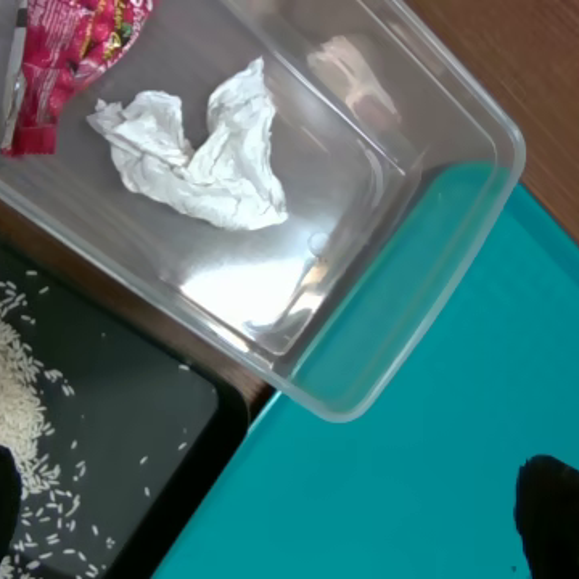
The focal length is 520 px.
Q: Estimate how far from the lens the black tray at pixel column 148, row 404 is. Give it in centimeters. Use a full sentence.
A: The camera is separated from the black tray by 32.8 cm.
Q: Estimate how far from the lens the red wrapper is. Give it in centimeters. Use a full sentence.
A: The camera is separated from the red wrapper by 27.7 cm.
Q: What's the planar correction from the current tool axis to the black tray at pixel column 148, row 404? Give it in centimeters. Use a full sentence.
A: To center the black tray at pixel column 148, row 404 on the tool axis, the gripper moves 7.7 cm to the left and 13.6 cm down.
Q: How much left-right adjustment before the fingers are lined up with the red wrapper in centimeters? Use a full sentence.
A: The left/right gap between the gripper fingers and the red wrapper measures 10.1 cm to the left.
